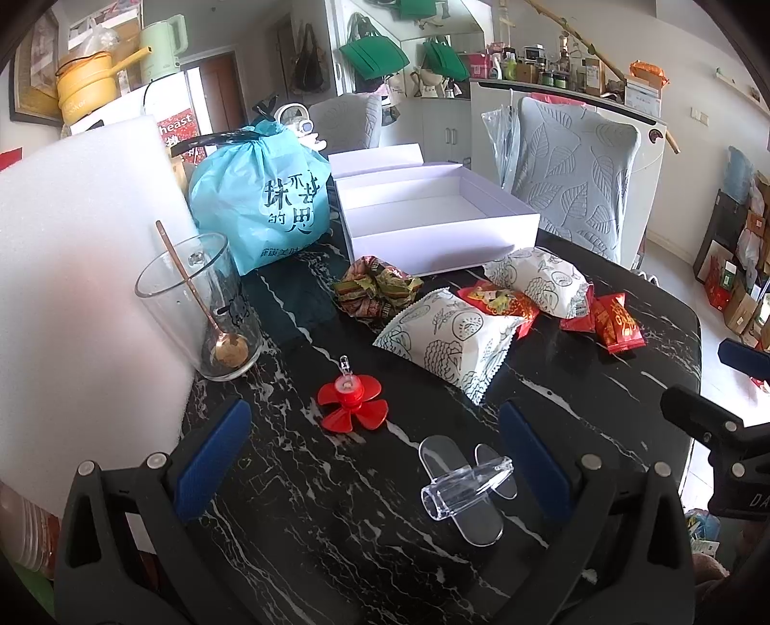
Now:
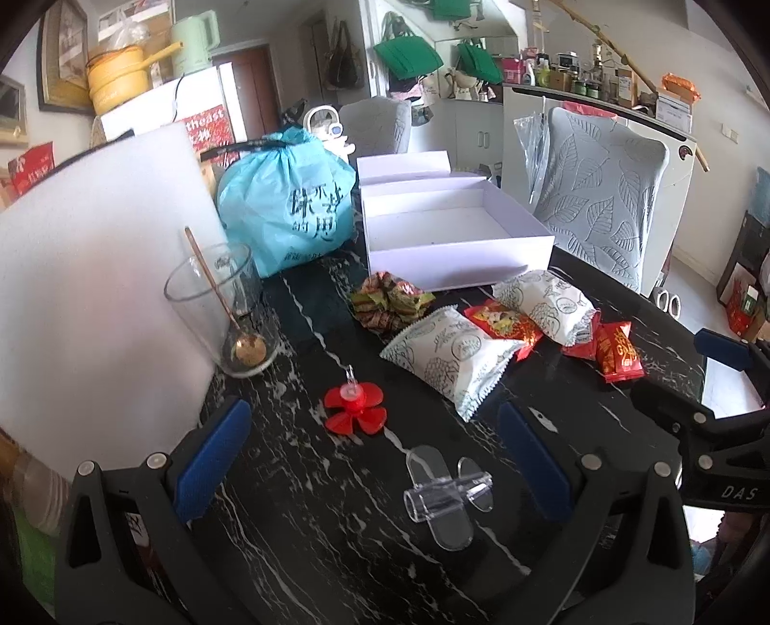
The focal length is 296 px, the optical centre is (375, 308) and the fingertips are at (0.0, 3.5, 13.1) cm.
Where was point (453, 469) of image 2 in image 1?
[471, 458]
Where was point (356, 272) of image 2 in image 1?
[337, 264]
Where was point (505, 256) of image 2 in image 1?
[492, 235]
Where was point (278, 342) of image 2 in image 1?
[261, 341]
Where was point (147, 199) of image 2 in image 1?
[115, 191]
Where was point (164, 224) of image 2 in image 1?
[134, 220]
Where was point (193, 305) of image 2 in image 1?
[167, 303]
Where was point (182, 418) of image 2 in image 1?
[161, 432]
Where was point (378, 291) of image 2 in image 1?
[365, 277]
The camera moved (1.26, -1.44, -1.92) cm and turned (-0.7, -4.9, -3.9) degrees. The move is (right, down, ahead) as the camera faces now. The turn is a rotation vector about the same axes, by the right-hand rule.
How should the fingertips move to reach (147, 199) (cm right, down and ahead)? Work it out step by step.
Match in image 1: (115, 191)
Lens distortion: too large to triangulate
Estimated depth: about 18.9 cm
Right of the camera: about -20.1 cm
Down from the camera: about -9.6 cm
Offset = (right, down, depth) - fingertips = (-20.1, -9.6, 18.9) - (0.0, 3.5, 13.1) = (-20.1, -13.1, 5.8) cm
If I closed now, would that point be between the fingertips? no
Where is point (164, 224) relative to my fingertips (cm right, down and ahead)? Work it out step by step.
Match in image 1: (134, 220)
Lens distortion: too large to triangulate
Estimated depth: about 21.6 cm
Right of the camera: about -19.6 cm
Down from the camera: about -7.8 cm
Offset = (right, down, depth) - fingertips = (-19.6, -7.8, 21.6) - (0.0, 3.5, 13.1) = (-19.6, -11.3, 8.5) cm
If I closed now, would that point be between the fingertips? no
